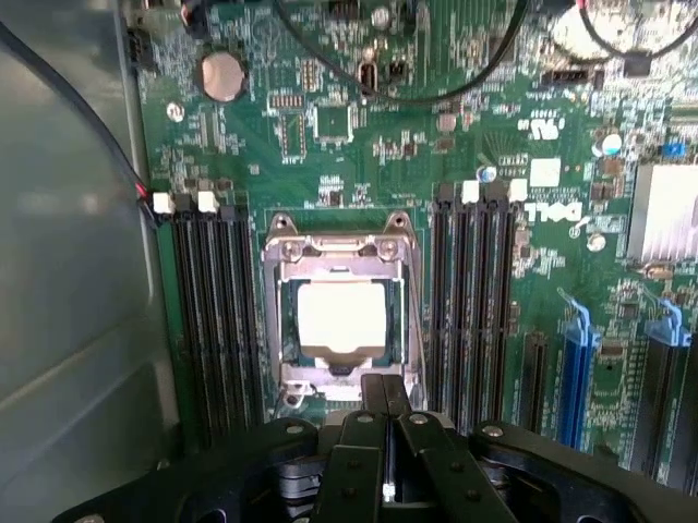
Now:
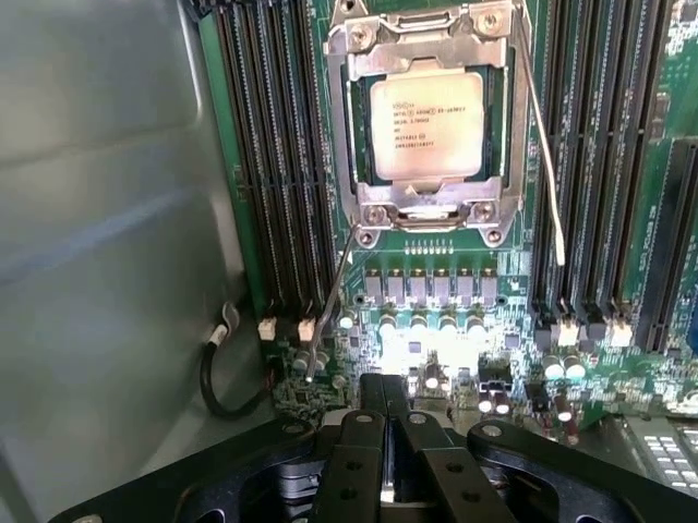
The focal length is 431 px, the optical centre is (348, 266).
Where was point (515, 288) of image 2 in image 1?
hidden
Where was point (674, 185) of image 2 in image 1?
[528, 367]
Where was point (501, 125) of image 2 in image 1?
[400, 320]
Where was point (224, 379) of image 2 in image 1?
out of view
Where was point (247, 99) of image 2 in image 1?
[193, 285]
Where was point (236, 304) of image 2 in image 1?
[169, 457]
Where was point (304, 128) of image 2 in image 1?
[241, 310]
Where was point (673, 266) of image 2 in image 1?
[533, 424]
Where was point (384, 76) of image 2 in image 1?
[308, 280]
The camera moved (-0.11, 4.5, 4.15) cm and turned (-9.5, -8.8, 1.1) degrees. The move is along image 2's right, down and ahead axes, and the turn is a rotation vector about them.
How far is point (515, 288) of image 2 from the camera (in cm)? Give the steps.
Match in image 1: hidden, so can't triangulate
Depth by eye ≈ 19.4 cm
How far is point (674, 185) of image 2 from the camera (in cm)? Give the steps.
Match in image 1: (528, 367)
Lens distortion: small
Corrected for the turn = (528, 367) rotated by (9.5, 8.8, -1.1) degrees = (607, 294)
Shift in y = 294 − 185 = 109 px
Pixels from centre = 294 − 266 = 28 px
Depth = (focal length × move down − pixels from centre × move ahead) ÷ shift = (431 × 4.5 − 28 × 4.15) ÷ 109 = (1939.5 − 116.2) ÷ 109 = 1823.3 ÷ 109 = 16.7 cm
